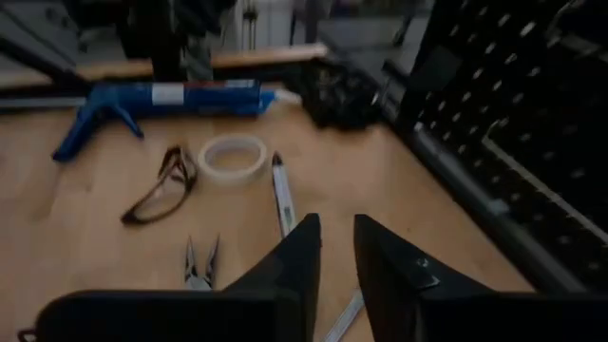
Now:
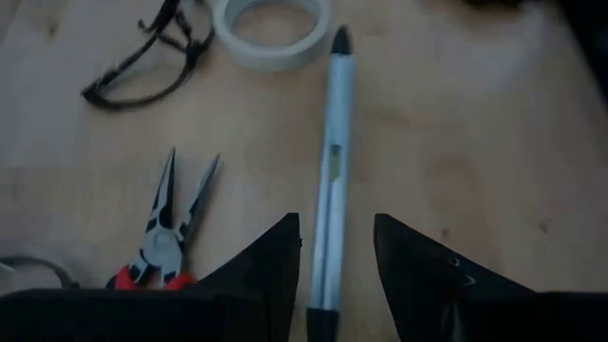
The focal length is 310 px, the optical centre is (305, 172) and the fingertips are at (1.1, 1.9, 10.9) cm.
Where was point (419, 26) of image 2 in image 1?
[317, 148]
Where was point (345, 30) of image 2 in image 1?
[277, 153]
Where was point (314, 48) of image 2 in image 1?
[262, 168]
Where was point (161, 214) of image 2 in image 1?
[192, 270]
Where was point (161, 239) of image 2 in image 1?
[196, 283]
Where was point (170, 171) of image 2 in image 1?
[191, 247]
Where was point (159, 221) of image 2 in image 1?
[192, 274]
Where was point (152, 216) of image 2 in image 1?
[186, 272]
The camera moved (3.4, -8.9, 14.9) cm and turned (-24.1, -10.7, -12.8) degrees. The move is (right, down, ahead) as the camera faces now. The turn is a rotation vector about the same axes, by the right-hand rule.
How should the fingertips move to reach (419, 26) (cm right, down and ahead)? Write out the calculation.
Same point in image 1: (317, 148)
Lens distortion: small, but there's too little parallax to triangulate reliably
Depth ≈ 29.0 cm
Right of the camera ≈ 10.7 cm
Down from the camera ≈ -13.9 cm
Offset = (right, down, depth) − fingertips = (10.7, -13.9, 29.0) − (1.1, 1.9, 10.9) = (9.6, -15.8, 18.1) cm
If I closed now, would that point be between the fingertips? no
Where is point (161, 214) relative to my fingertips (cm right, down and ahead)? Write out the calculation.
Same point in image 1: (192, 270)
Lens distortion: small
Corrected for the turn = (192, 270) rotated by (24.1, 10.7, 12.8) degrees = (253, 117)
Disparity in y = 117 − 214 = -97 px
Pixels from centre = 117 − 172 = -55 px
Depth = (focal length × move down − pixels from centre × move ahead) ÷ disparity = (310 × (-8.9) − (-55) × 14.9) ÷ (-97) = (-2759 − (-819.5)) ÷ (-97) = -1939.5 ÷ (-97) = 20.0 cm
Right of the camera = (x − centre x) × depth ÷ focal length = (161 − 305) × 20.0 ÷ 310 = -9.3 cm
Down from the camera = (y − centre y) × depth ÷ focal length = (214 − 172) × 20.0 ÷ 310 = 2.7 cm
Offset = (right, down, depth) − fingertips = (-9.3, 2.7, 20.0) − (1.1, 1.9, 10.9) = (-10.4, 0.8, 9.1) cm
If I closed now, would that point be between the fingertips? no
